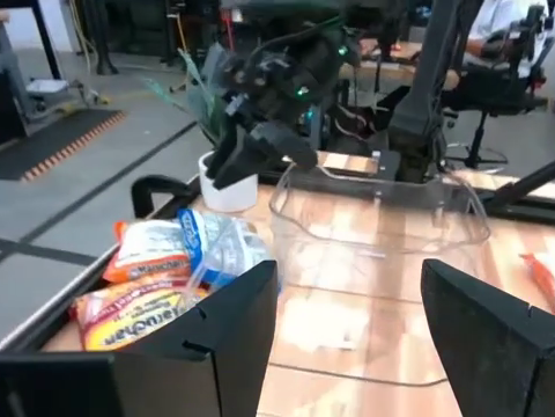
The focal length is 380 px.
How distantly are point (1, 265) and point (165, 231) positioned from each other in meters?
1.978

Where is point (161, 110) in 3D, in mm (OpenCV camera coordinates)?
(-1291, -1097, 4355)

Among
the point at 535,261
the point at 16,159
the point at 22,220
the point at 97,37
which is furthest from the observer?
the point at 97,37

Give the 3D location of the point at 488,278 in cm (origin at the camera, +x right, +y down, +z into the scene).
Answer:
(30.4, 10.1, 51.0)

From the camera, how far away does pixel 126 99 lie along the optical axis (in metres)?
4.696

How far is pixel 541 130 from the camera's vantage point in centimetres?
366.9

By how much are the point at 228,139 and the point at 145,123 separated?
12.484ft

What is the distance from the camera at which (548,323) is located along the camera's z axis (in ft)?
0.204

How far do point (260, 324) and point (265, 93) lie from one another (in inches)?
12.63

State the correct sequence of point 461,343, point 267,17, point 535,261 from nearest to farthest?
point 461,343, point 267,17, point 535,261

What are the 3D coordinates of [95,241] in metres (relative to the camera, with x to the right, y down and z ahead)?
(-1.019, 0.187, 2.212)

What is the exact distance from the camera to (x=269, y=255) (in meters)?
0.524

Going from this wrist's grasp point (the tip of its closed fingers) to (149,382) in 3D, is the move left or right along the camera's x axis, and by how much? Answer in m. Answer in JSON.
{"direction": "left", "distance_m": 0.035}

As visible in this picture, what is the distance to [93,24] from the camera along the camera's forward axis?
5033 mm

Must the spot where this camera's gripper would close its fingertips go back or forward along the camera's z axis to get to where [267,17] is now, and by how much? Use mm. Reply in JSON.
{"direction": "forward", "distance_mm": 254}

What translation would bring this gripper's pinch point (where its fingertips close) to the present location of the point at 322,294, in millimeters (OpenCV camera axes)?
(38, 93, 382)

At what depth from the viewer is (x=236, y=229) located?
0.516 meters

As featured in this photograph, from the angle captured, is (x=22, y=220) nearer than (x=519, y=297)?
No

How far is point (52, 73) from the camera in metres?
4.609

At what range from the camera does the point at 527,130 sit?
3.645 meters

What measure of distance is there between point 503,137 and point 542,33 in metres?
1.718

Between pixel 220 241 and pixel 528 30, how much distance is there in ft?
6.935

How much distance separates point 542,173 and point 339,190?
0.348m

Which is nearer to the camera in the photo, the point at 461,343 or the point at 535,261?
the point at 461,343

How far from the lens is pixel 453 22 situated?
1.717ft

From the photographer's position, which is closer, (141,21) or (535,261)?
(535,261)

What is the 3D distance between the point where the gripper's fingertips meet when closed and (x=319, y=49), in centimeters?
32.0
